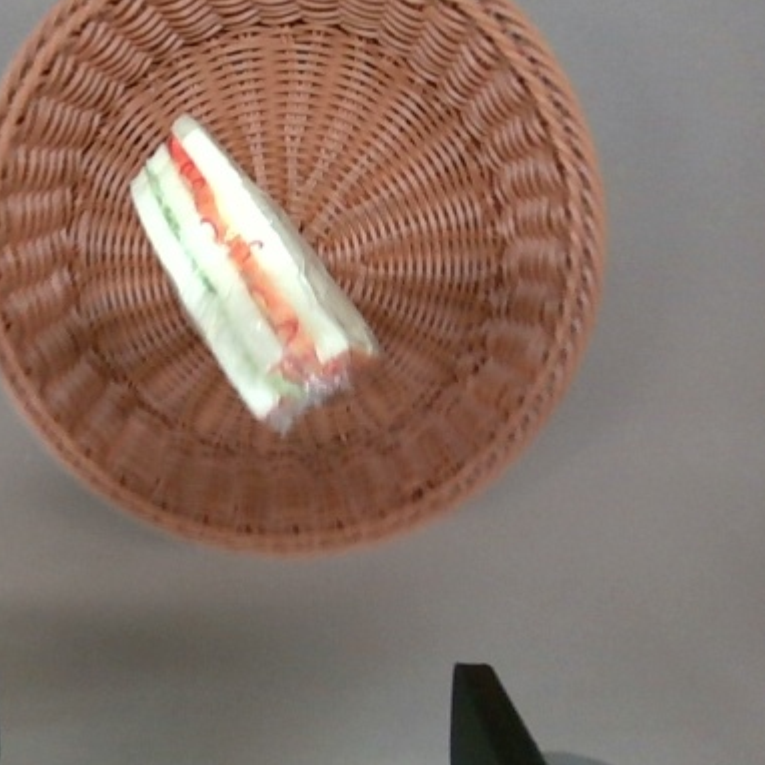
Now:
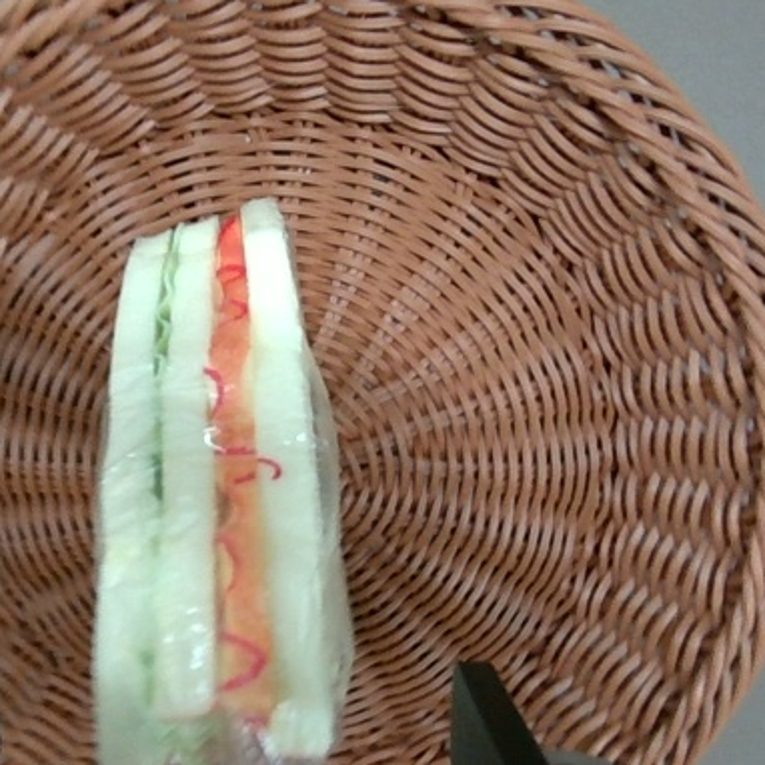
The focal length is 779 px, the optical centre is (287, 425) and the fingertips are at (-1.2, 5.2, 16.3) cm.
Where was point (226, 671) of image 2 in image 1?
[283, 339]
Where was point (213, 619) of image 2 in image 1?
[266, 323]
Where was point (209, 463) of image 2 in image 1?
[227, 261]
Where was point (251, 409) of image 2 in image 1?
[232, 224]
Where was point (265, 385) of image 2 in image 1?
[231, 209]
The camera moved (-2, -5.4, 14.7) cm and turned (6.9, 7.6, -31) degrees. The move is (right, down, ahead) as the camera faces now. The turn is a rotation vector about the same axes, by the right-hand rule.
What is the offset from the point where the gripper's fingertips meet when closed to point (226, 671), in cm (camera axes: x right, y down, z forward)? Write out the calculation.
In image 1: (283, 339)
Lens distortion: small
Corrected for the turn = (283, 339) rotated by (-6.9, -7.6, 31) degrees = (204, 411)
Shift in y = 411 − 671 = -260 px
Pixels from centre = 411 − 425 = -14 px
Depth = (focal length × move down − pixels from centre × move ahead) / shift = (779 × (-5.4) − (-14) × 14.7) / (-260) = (-4206.6 − (-205.8)) / (-260) = -4000.8 / (-260) = 15.4 cm
Right of the camera = (x − centre x) × depth / focal length = (226 − 287) × 15.4 / 779 = -1.2 cm
Down from the camera = (y − centre y) × depth / focal length = (671 − 425) × 15.4 / 779 = 4.9 cm
Offset = (right, down, depth) − fingertips = (-1.2, 4.9, 15.4) − (-1.2, 5.2, 16.3) = (0.0, -0.3, -0.9) cm
Would closing now pinch that exact spot? yes
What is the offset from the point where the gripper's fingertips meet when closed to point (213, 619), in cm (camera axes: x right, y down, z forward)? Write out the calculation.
In image 1: (266, 323)
Lens distortion: small
Corrected for the turn = (266, 323) rotated by (-6.9, -7.6, 31) degrees = (198, 389)
Shift in y = 389 − 619 = -230 px
Pixels from centre = 389 − 425 = -36 px
Depth = (focal length × move down − pixels from centre × move ahead) / shift = (779 × (-5.4) − (-36) × 14.7) / (-230) = (-4206.6 − (-529.2)) / (-230) = -3677.4 / (-230) = 16.0 cm
Right of the camera = (x − centre x) × depth / focal length = (213 − 287) × 16.0 / 779 = -1.5 cm
Down from the camera = (y − centre y) × depth / focal length = (619 − 425) × 16.0 / 779 = 4.0 cm
Offset = (right, down, depth) − fingertips = (-1.5, 4.0, 16.0) − (-1.2, 5.2, 16.3) = (-0.3, -1.2, -0.3) cm
Would closing now pinch that exact spot? maybe
